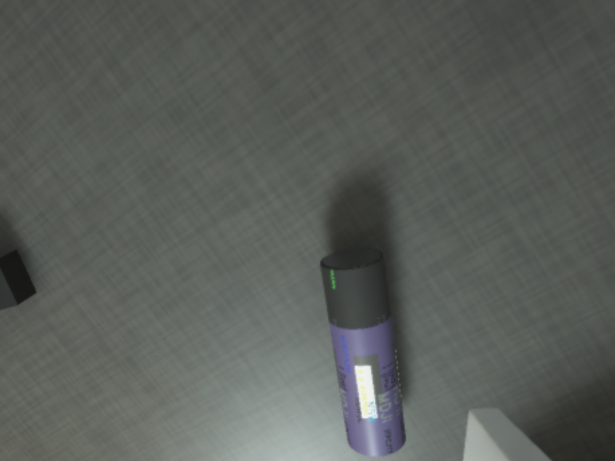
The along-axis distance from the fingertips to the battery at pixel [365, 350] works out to 5.4 centimetres.
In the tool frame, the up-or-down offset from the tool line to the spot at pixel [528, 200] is 4.6 centimetres up.
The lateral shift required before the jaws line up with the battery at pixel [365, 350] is 4.3 centimetres to the right.
